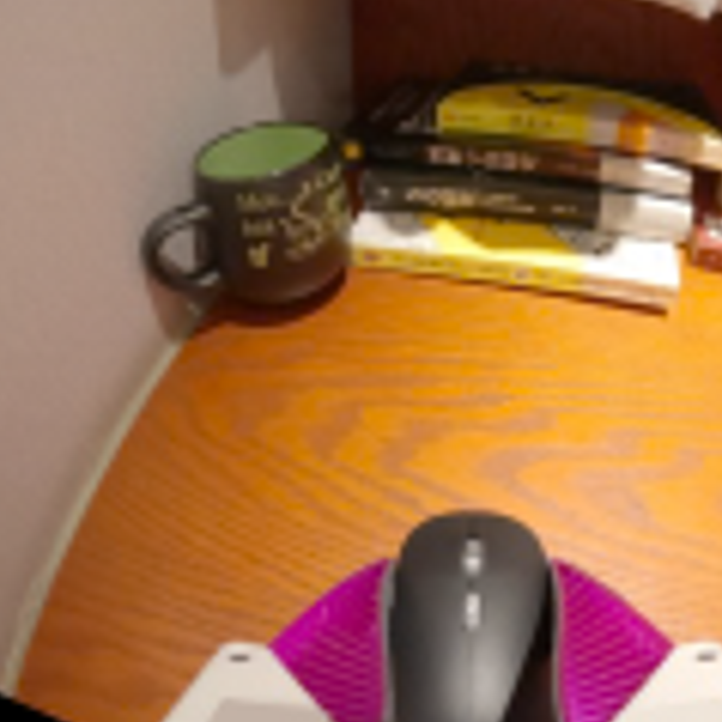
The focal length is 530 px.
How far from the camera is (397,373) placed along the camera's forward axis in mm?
288

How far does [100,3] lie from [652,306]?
0.365 metres

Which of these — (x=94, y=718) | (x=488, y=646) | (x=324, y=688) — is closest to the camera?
(x=324, y=688)

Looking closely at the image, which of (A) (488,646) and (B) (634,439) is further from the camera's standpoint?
(B) (634,439)

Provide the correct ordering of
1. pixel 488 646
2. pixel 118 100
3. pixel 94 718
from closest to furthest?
1. pixel 488 646
2. pixel 94 718
3. pixel 118 100

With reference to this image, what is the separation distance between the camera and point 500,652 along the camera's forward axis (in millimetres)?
111

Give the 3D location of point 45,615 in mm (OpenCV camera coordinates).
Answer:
(-168, 124, 207)

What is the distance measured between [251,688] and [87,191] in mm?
228

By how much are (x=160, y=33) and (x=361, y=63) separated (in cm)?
27.9

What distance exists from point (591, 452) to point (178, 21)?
323 mm

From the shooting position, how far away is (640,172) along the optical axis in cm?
28.8

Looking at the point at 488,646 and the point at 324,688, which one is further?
the point at 488,646

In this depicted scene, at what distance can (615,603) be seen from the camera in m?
0.111

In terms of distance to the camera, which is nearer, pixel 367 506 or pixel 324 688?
pixel 324 688

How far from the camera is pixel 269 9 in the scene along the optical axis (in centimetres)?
31.6

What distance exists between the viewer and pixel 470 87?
1.167 feet

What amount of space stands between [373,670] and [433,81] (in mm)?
465

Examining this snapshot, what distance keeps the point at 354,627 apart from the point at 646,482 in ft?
0.572

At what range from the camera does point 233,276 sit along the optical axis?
0.967 ft

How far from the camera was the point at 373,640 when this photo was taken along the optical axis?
0.352ft

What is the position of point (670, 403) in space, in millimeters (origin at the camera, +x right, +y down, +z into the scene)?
(164, 23, 250)

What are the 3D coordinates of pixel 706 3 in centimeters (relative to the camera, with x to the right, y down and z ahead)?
(14.7, -16.8, 16.0)

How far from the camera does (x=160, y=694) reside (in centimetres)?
18.1
